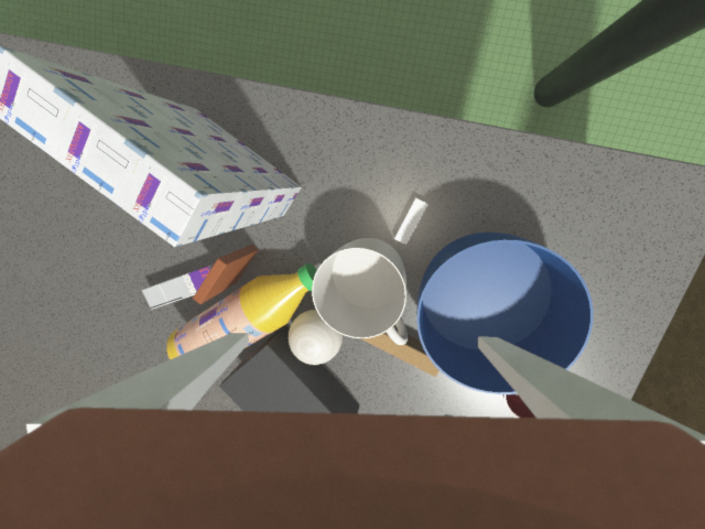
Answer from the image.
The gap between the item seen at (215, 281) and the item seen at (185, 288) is 0.5 cm.
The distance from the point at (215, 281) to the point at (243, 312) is 4.9 cm.
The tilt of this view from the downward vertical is 17°.
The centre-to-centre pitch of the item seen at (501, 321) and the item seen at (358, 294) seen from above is 14.1 cm.
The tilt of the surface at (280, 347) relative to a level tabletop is 90°.
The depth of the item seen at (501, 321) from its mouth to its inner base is 8.0 cm.
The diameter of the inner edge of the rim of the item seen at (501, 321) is 15.5 cm.
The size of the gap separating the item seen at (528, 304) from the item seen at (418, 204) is 3.4 cm.
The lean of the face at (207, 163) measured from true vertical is 0°.
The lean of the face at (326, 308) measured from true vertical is 1°.
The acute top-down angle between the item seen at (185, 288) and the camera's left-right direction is 20°.
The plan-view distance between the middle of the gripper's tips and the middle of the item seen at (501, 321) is 12.7 cm.
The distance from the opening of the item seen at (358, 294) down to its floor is 7.6 cm.
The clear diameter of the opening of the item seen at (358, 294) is 9.4 cm.
